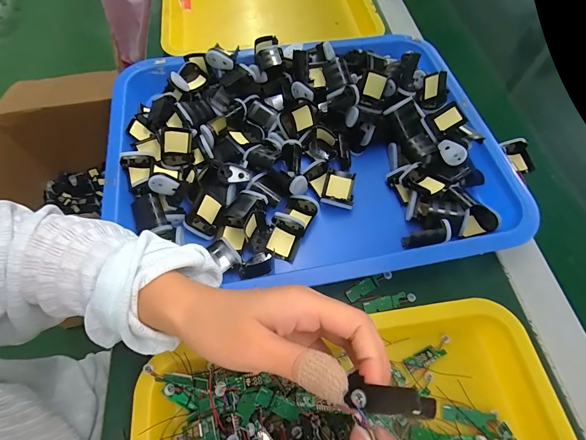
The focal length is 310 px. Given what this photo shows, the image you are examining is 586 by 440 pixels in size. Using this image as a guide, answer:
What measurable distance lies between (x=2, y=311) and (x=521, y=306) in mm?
463

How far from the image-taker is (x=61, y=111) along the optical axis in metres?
0.909

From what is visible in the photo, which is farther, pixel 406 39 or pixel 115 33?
pixel 115 33

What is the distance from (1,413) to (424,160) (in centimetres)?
43.0

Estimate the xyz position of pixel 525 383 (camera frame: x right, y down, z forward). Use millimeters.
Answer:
(196, 137, 263)

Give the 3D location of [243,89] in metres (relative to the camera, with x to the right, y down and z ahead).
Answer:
(-0.064, -0.170, 0.408)

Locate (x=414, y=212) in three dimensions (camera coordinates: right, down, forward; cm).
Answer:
(13.0, -0.8, 33.6)

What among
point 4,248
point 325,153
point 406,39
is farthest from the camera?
point 406,39

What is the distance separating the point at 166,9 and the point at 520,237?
1.891 ft

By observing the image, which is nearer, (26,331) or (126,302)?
(126,302)

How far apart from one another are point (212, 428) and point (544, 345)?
11.98 inches

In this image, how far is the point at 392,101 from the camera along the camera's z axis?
0.373 metres

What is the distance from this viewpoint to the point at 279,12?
21.76 inches

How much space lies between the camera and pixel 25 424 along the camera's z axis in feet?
0.767

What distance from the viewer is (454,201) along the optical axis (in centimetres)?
33.2

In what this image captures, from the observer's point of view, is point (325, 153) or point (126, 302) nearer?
point (126, 302)

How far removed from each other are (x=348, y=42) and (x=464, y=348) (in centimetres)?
40.8

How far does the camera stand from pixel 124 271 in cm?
20.2

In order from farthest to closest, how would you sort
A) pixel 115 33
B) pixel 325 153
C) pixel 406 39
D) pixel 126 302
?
1. pixel 115 33
2. pixel 406 39
3. pixel 325 153
4. pixel 126 302

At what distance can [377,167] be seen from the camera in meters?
0.381

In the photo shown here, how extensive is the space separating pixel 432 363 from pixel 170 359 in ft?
0.746

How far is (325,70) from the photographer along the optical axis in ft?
1.255

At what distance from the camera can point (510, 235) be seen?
30.7cm
